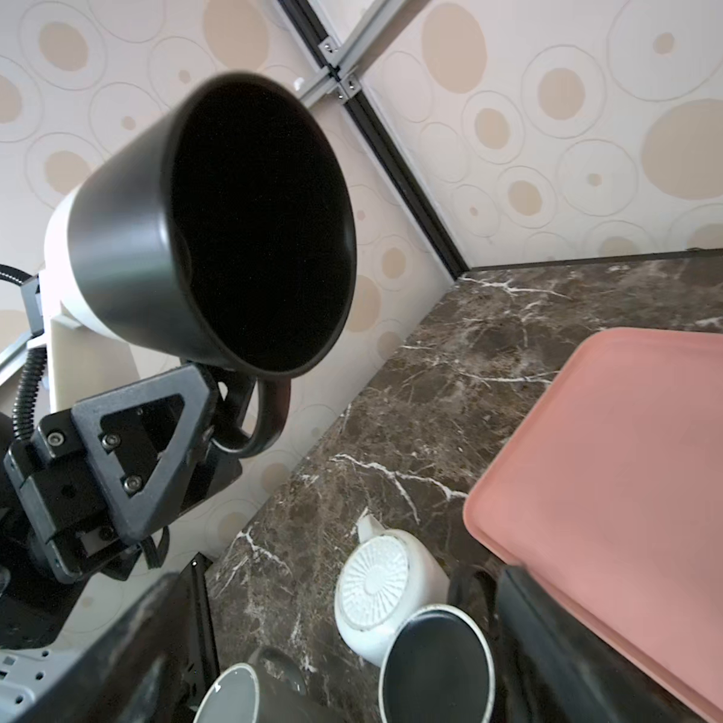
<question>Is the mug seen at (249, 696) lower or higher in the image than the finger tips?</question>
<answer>lower</answer>
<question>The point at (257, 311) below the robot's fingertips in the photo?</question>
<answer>nope</answer>
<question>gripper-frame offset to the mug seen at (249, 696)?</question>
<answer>7.1 centimetres left, then 25.9 centimetres down, then 10.2 centimetres forward</answer>
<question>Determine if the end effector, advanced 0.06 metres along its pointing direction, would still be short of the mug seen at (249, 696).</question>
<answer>yep</answer>
